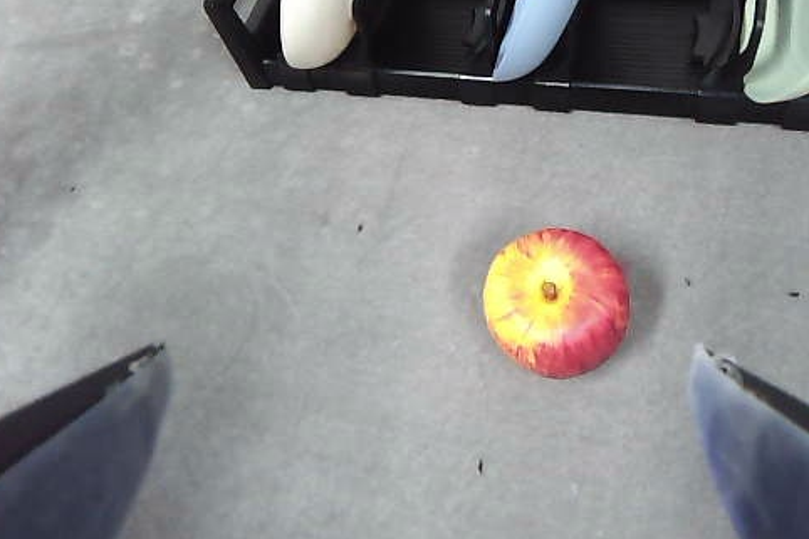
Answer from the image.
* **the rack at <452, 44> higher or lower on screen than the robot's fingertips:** higher
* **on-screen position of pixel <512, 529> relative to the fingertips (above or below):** below
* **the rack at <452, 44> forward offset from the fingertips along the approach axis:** 424 millimetres
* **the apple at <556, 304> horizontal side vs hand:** right
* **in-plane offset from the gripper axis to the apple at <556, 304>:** right: 52 millimetres, down: 94 millimetres
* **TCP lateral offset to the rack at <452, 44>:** right: 4 millimetres
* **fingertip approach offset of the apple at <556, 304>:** 202 millimetres
